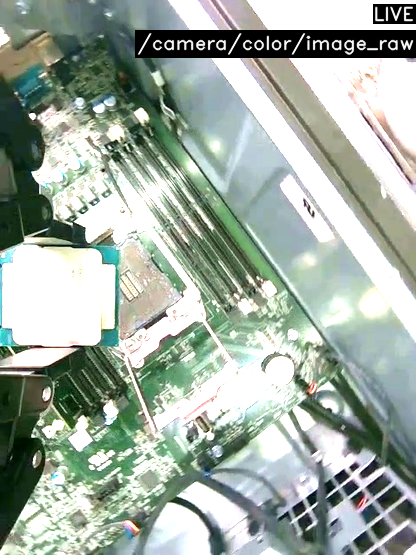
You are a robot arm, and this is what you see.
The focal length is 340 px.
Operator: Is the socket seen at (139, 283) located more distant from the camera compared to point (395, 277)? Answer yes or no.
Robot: yes
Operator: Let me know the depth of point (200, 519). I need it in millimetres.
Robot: about 253 millimetres
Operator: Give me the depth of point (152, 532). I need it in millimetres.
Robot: about 262 millimetres
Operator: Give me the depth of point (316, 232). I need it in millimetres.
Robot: about 147 millimetres
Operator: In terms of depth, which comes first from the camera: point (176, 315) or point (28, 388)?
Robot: point (28, 388)
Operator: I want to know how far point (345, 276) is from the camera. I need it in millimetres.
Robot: about 139 millimetres
